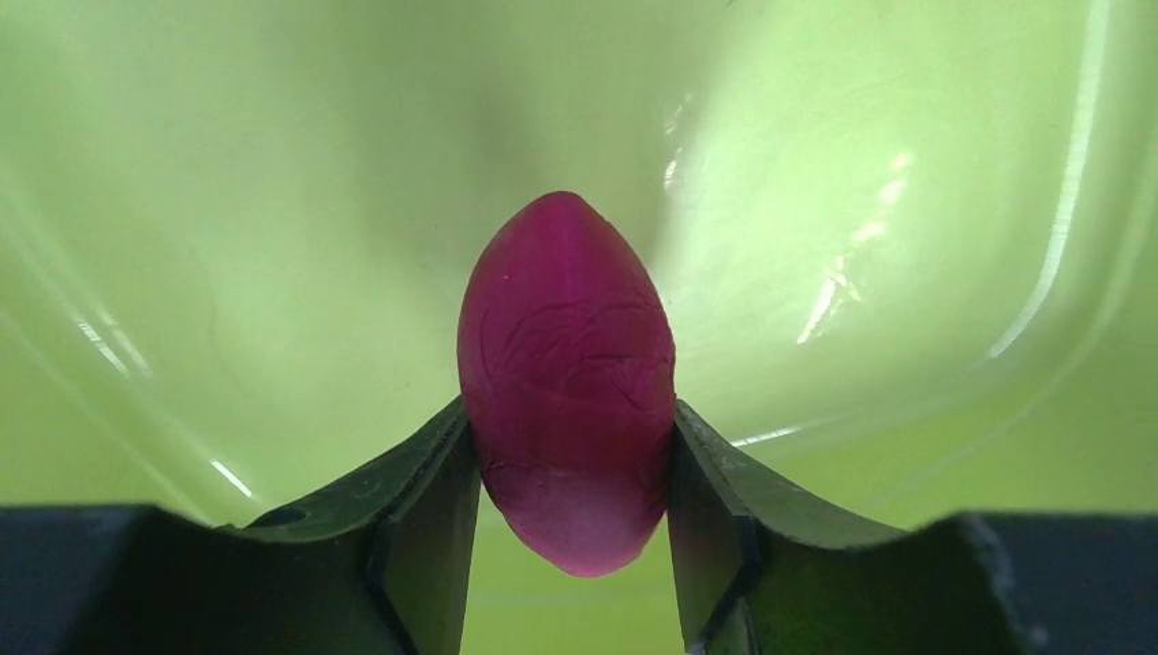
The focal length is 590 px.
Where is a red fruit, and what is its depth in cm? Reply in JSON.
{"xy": [564, 335], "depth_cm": 10.3}
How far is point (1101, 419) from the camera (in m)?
0.169
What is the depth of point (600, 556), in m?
0.126
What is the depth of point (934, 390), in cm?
20.2
